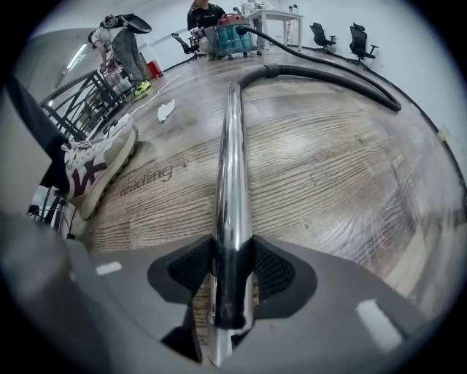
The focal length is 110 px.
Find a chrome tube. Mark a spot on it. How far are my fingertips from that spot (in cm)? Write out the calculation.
Where the fingertips would meet: pixel (227, 236), depth ≈ 10.7 cm
Chrome tube: pixel (237, 261), depth ≈ 8.7 cm
Ahead = object depth − fingertip depth = 8.7 − 10.7 = -2.0 cm
Right of the fingertips ≈ 1.0 cm
Down from the fingertips ≈ 1.6 cm
Straight-line distance = √(ahead² + right² + down²) = √((-2.0)² + 1.0² + 1.6²) = 2.7 cm
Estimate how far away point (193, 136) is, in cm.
19.0
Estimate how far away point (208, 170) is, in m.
0.150
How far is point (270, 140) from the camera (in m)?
0.156
